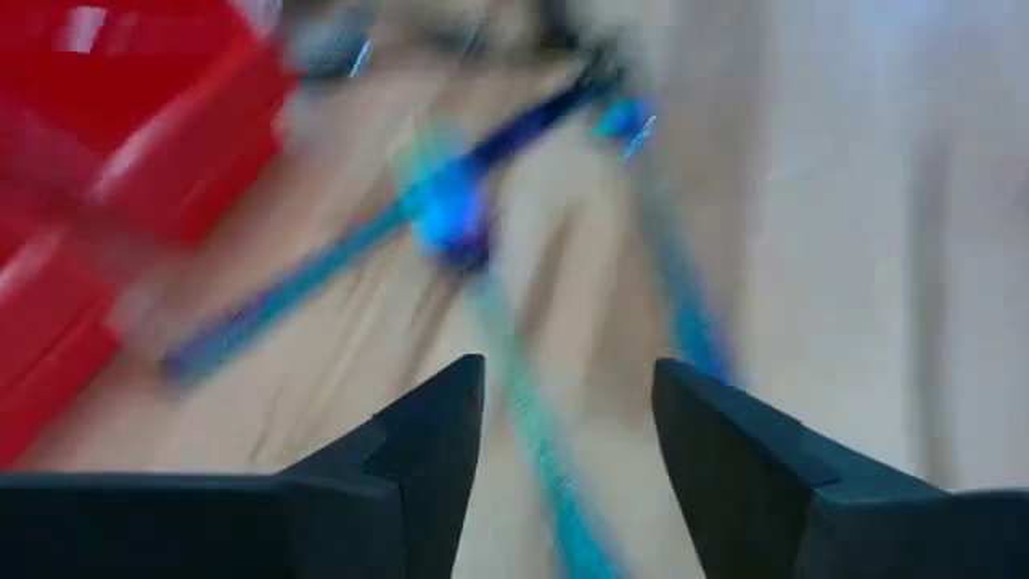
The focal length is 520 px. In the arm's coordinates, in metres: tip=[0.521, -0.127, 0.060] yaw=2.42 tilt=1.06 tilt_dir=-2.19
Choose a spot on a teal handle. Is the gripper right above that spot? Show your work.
Teal handle: at (539, 435)
Where the gripper would land: (588, 474)
Offset right in the image: about -0.014 m
Offset up in the image: about 0.013 m
Image right, in the arm's axes = (cos(yaw), sin(yaw)) = (cos(2.42), sin(2.42)) = (-0.751, 0.661)
Image up, in the arm's axes = (-sin(yaw), cos(yaw)) = (-0.661, -0.751)
Move = offset right * image right + offset up * image up = -0.014 * (-0.751, 0.661) + 0.013 * (-0.661, -0.751) = (0.002, -0.019) m
New position = tip + move = (0.521, -0.127) + (0.002, -0.019) = (0.523, -0.146) m
Length of the move = sqrt(0.002^2 + (-0.019)^2) = 0.019 m
Lined up (within 0.02 m)? 0.019 < 0.02, so yes
